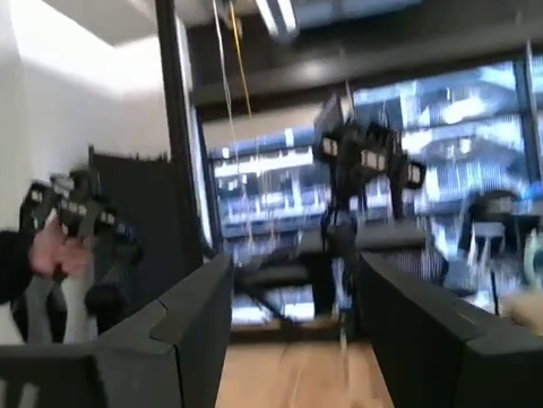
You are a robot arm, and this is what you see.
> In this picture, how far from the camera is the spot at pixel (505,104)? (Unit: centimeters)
352cm
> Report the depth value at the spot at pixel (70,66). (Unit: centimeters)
334cm
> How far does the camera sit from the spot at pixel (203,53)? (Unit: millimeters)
3830mm
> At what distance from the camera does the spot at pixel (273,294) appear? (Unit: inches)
50in
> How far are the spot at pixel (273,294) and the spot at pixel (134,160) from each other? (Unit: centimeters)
276cm
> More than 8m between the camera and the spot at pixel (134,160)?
no
